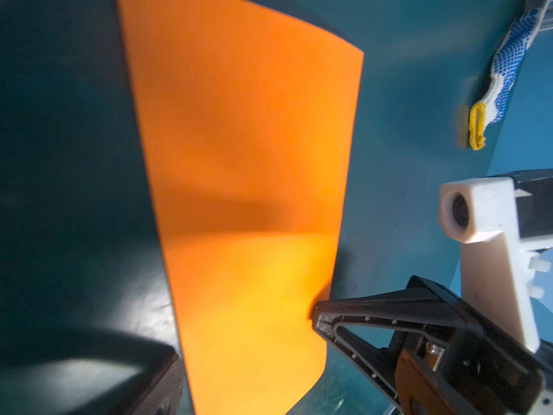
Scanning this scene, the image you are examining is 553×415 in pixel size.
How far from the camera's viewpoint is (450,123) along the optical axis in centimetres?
24.1

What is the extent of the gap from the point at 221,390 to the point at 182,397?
0.067ft

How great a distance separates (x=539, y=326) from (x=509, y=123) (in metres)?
0.388

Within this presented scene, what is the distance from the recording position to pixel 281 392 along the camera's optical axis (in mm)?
147

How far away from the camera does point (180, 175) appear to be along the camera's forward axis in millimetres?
81

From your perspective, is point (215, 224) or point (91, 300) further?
point (215, 224)

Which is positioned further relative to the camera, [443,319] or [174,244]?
[443,319]

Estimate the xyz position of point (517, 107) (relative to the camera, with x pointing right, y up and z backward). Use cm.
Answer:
(47.6, 18.4, -43.9)

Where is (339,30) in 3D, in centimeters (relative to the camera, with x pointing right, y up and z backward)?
(3.0, 7.8, -11.3)

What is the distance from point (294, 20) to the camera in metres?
0.096

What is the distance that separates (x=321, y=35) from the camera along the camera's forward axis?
10.6 centimetres

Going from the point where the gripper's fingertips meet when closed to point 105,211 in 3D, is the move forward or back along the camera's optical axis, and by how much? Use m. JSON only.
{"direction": "back", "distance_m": 0.021}

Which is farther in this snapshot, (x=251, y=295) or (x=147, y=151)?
(x=251, y=295)

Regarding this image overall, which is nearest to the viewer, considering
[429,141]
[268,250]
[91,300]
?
[91,300]

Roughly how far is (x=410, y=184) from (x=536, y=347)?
0.134m

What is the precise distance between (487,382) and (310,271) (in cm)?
10.6

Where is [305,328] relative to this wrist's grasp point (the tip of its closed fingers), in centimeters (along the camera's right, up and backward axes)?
(1.5, -2.0, -5.9)

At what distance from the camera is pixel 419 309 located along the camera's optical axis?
0.416ft

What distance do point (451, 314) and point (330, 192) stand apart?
92 millimetres

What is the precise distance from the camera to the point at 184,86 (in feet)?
0.250

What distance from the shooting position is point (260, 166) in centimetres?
10.0

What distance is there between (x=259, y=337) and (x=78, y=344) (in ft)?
0.251

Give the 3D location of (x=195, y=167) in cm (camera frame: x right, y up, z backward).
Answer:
(-2.8, 1.3, -8.3)

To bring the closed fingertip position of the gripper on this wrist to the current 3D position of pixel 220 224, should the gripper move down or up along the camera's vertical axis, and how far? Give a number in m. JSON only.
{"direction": "up", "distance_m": 0.050}

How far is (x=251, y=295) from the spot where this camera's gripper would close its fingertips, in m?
0.032

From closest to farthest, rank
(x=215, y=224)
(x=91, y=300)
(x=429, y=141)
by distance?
(x=91, y=300) → (x=215, y=224) → (x=429, y=141)

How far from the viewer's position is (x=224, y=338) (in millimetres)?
107
